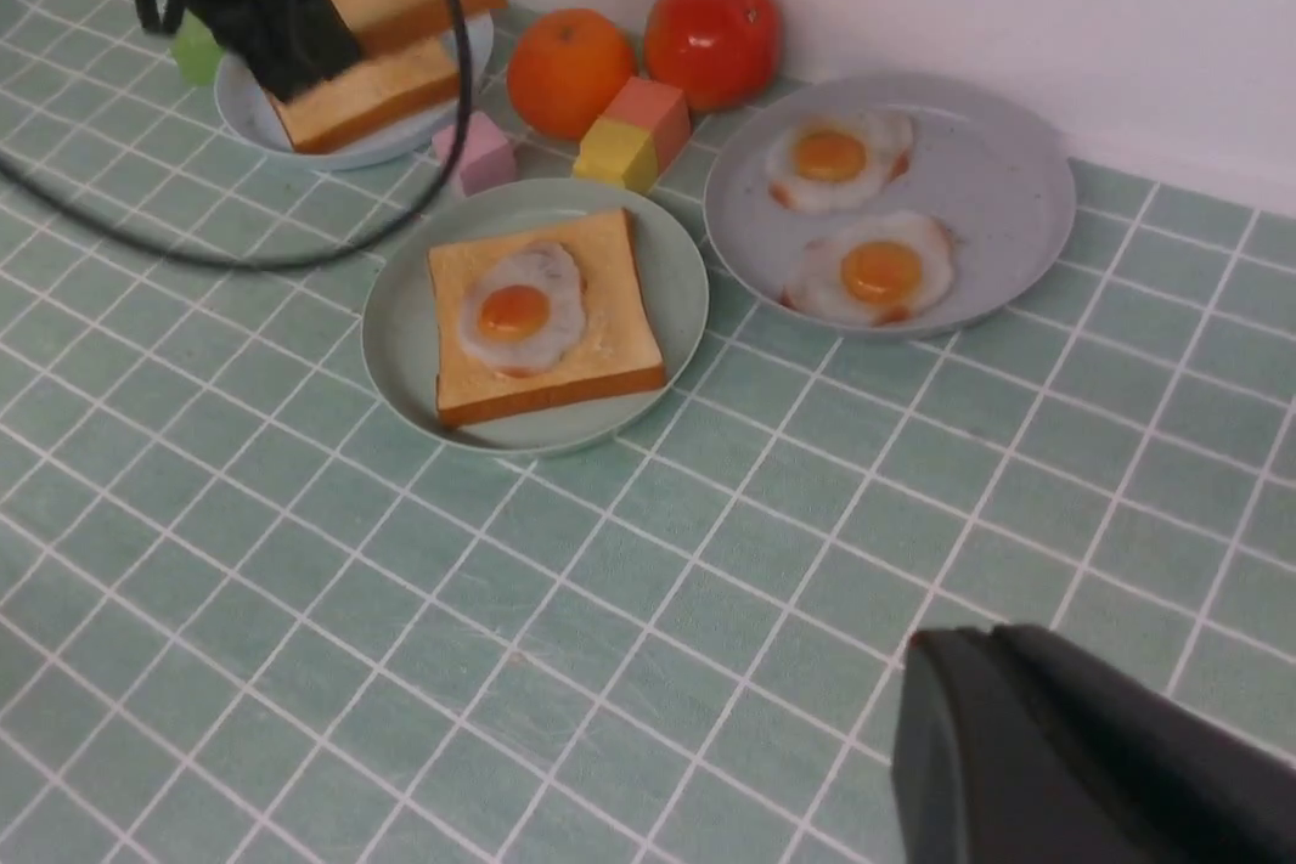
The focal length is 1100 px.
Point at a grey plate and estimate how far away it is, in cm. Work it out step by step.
Location: (990, 179)
Opposite edges: (704, 206), (1075, 206)
Size in the image = 1075 - 704 = 371 px
Physical size ≈ 18.7 cm
Depth = focal length · physical size / size in the image = 1100 · 18.7 / 371 = 55.4 cm
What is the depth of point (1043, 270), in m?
0.538
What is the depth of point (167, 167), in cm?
73.5
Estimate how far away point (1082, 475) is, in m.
0.496
